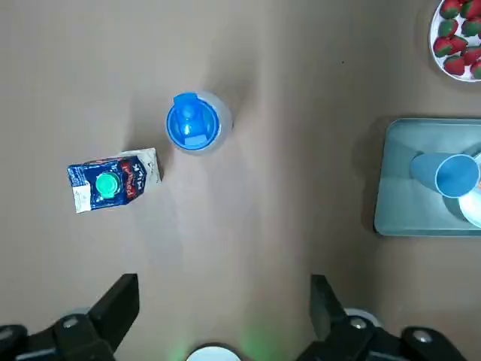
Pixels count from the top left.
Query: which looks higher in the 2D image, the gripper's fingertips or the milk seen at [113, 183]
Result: the milk seen at [113, 183]
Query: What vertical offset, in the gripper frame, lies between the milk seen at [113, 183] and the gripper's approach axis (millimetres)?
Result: 18 mm up
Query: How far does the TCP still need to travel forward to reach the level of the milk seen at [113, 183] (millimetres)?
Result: 262 mm
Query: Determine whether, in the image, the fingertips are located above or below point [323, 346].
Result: above
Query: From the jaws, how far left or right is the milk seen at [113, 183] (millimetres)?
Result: 181 mm to the left
